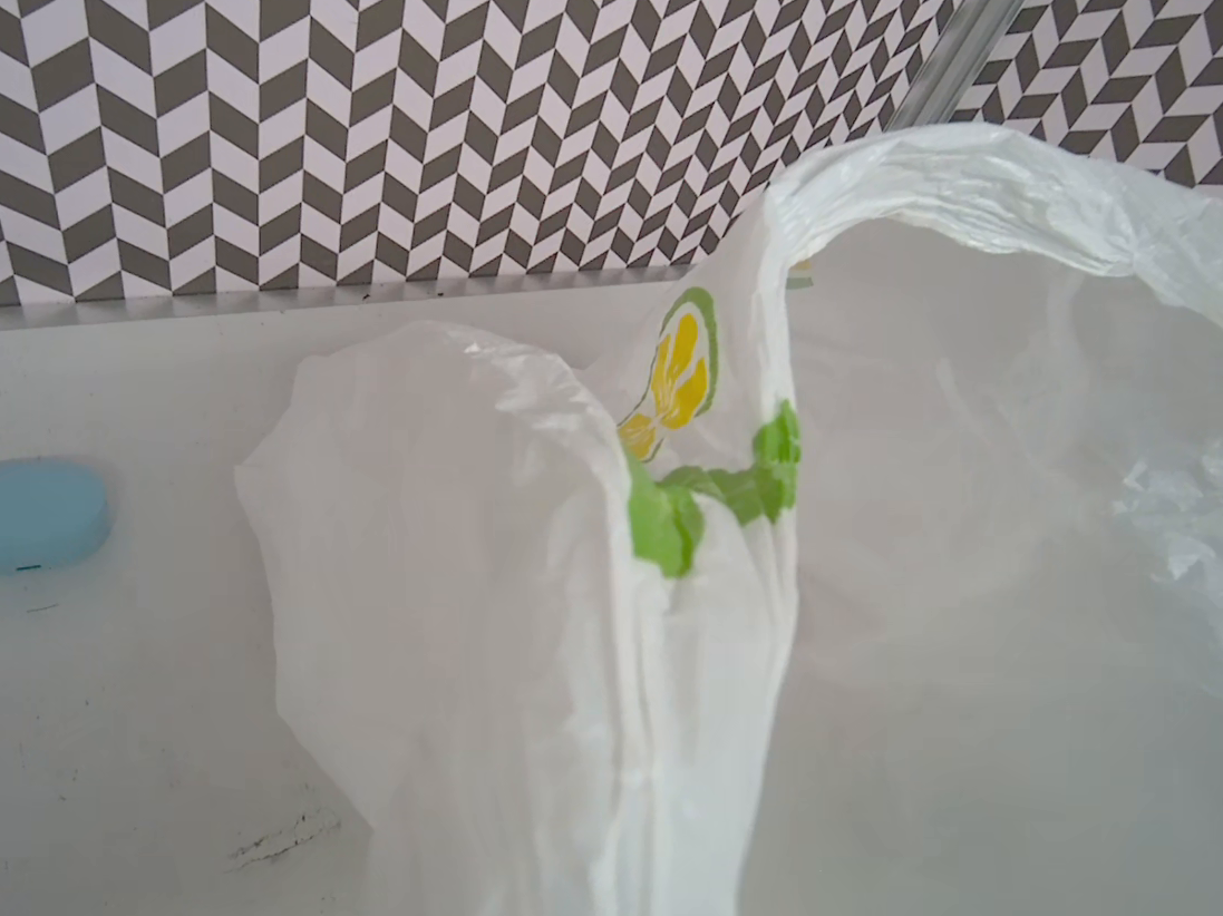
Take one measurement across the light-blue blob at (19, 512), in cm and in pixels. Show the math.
Actual size ≈ 4.9 cm
Edges: (13, 459), (27, 570)
Size in pixels = √((27 - 13)² + (570 - 459)²) = 112 px
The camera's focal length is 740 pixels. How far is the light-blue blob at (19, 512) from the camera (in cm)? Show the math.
Depth = focal length × actual size / size in pixels = 740 × 4.9 / 112 = 32.4 cm
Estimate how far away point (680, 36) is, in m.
0.491
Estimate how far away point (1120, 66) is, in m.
0.551
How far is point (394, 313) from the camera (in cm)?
48.5
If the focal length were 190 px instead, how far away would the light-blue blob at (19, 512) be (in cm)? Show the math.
Depth = focal length × actual size / size in pixels = 190 × 4.9 / 112 = 8.3 cm
